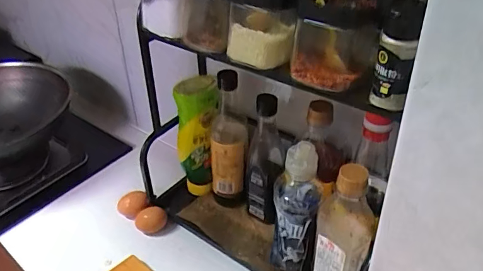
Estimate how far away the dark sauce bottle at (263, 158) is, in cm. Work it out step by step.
Opposite edges: (273, 94), (260, 220)
True size ~ 20.5 cm
Apparent size = sqrt((273 - 260)**2 + (220 - 94)**2) = 127 px
Focal length ~ 430 px
Distance from the camera = focal length * true size / apparent size = 430 * 20.5 / 127 = 69.4 cm
